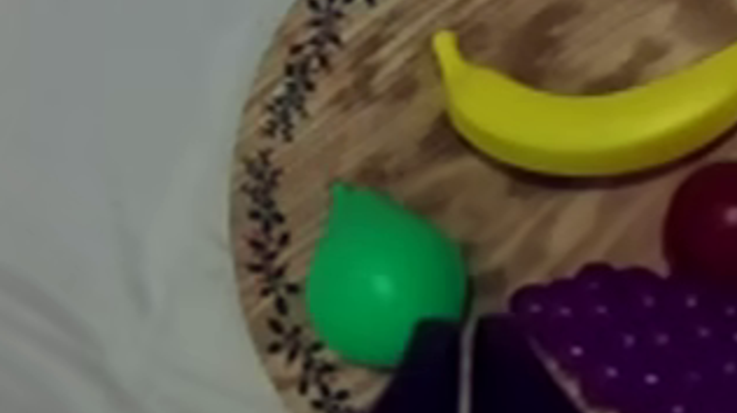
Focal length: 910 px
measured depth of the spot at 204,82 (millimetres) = 477
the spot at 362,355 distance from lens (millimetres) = 376
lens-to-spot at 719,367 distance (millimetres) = 314
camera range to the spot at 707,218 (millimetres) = 331
